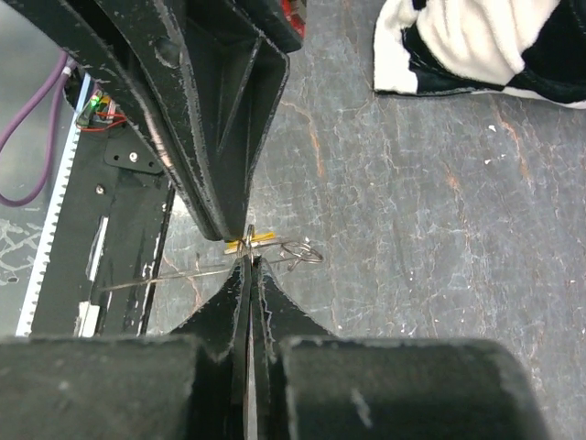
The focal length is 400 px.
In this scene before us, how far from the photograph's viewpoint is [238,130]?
0.159 metres

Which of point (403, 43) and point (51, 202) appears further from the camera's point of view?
point (403, 43)

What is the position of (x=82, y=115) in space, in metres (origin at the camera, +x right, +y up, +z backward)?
(-0.236, 0.117, -0.423)

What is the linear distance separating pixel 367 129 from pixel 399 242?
14.4 centimetres

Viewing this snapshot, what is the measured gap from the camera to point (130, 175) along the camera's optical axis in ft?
1.431

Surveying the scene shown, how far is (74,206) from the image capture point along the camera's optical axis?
0.419 m

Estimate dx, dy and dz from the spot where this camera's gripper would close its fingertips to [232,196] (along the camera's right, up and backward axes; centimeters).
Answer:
(-0.9, 2.7, -0.8)

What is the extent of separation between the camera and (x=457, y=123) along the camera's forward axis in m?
0.527

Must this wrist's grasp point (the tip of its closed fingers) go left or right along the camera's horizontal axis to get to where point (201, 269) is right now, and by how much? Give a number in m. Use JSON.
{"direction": "left", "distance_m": 0.087}

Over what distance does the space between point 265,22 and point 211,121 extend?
0.135 feet

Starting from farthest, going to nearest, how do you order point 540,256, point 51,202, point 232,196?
point 540,256 → point 51,202 → point 232,196

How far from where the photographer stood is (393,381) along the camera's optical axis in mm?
32

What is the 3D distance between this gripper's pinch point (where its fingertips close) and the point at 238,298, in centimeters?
4.8

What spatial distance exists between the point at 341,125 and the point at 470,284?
247 millimetres

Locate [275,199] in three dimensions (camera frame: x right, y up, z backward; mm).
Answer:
(-22, 24, -467)

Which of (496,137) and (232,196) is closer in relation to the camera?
(232,196)

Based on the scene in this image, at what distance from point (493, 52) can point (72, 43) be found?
468 mm

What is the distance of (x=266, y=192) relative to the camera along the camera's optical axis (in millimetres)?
467

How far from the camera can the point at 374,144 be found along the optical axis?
502mm

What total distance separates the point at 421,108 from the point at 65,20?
18.86 inches

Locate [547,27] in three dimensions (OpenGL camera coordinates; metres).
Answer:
(0.256, 0.195, -0.426)

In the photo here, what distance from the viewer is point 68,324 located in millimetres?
400

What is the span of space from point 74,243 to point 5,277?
0.260 feet

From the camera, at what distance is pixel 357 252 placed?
47.4cm

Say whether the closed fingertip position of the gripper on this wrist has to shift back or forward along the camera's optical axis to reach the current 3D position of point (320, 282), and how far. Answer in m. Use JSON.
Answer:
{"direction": "forward", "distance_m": 0.311}

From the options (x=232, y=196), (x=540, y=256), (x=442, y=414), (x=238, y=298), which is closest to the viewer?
(x=442, y=414)
